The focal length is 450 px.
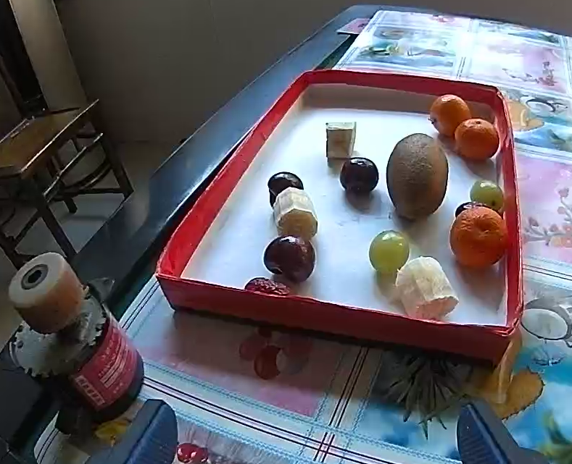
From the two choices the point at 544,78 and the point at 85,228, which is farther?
the point at 85,228

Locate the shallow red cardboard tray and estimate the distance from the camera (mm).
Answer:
(511,203), 258 mm

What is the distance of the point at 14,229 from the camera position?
1620 mm

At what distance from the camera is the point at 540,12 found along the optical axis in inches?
41.26

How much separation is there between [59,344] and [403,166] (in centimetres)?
21.9

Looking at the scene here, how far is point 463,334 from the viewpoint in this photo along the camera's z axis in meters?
0.19

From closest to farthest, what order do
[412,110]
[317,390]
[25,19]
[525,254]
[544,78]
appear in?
[317,390] → [525,254] → [412,110] → [544,78] → [25,19]

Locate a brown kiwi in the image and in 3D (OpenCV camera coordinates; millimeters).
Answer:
(417, 175), at (79, -36, 263)

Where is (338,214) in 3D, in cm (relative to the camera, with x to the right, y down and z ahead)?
(3.5, -1.2, 29.9)

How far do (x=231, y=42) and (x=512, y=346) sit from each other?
153.4cm

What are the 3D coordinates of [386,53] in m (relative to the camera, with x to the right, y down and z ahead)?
(0.122, -0.231, 0.528)

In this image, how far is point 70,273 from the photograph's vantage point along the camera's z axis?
0.589 feet

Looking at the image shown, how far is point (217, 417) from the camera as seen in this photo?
8.06 inches

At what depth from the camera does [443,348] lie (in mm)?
201

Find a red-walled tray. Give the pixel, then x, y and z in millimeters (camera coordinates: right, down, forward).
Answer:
(206, 224), at (-53, -5, 297)

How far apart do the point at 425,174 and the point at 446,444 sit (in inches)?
6.21

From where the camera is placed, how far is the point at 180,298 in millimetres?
249

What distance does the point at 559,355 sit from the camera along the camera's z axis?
0.20 m

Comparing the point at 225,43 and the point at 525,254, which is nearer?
the point at 525,254

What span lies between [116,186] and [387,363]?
1724 millimetres
